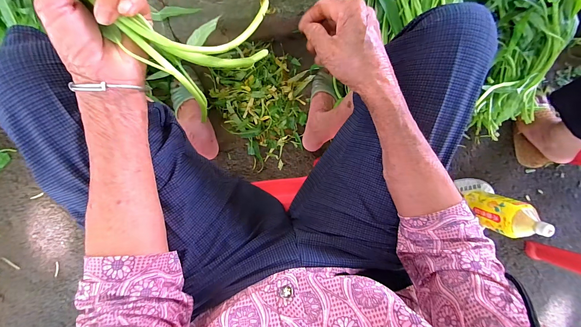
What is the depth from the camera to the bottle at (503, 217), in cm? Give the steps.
Opposite edges: (467, 204), (555, 229)
Physical size parallel to the image plane: about 24.7 cm
Size in the image = sqrt((555 - 467)^2 + (229 - 204)^2) = 91 px
Focal length: about 260 px
Depth = focal length * physical size / size in the image = 260 * 24.7 / 91 = 70.6 cm
